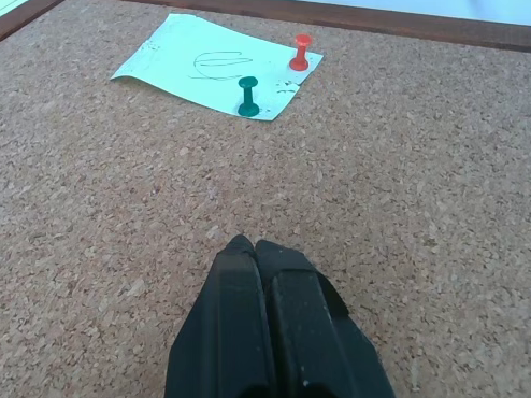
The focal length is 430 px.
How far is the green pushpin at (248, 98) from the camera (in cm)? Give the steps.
Actual size ≈ 1.4 cm
Opposite edges: (248, 76), (248, 117)
Size in the image = 117 - 76 = 41 px
Distance = focal length × actual size / size in the image = 430 × 1.4 / 41 = 14.7 cm
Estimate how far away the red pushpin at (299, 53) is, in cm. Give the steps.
Actual size ≈ 1.4 cm
Opposite edges: (298, 71), (302, 34)
Size in the image = √((302 - 298)² + (71 - 34)²) = 37 px
Distance = focal length × actual size / size in the image = 430 × 1.4 / 37 = 16.3 cm
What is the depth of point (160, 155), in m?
0.140
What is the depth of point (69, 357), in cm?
9.6
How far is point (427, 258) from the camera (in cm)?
10.6
